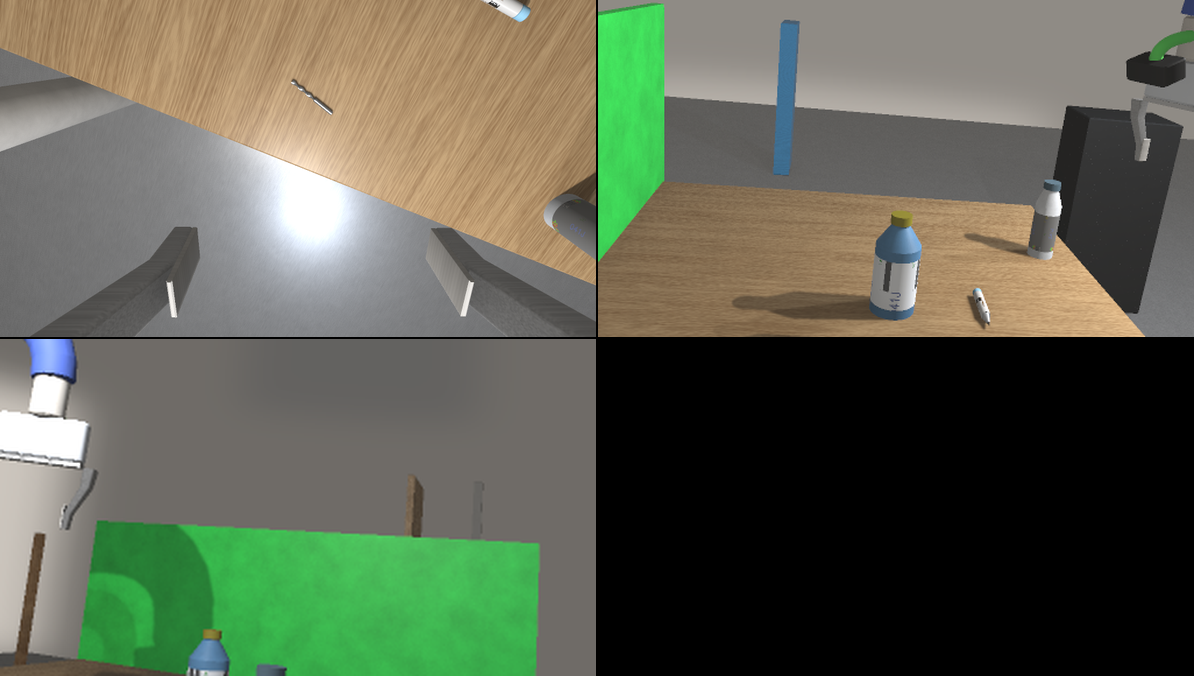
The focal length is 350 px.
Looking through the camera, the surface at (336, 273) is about 1.228 m away.
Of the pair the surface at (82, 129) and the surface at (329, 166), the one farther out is the surface at (82, 129).
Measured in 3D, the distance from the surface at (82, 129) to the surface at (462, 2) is 1.088 m.
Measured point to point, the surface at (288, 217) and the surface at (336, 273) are 0.276 m apart.
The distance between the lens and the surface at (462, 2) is 0.342 m.
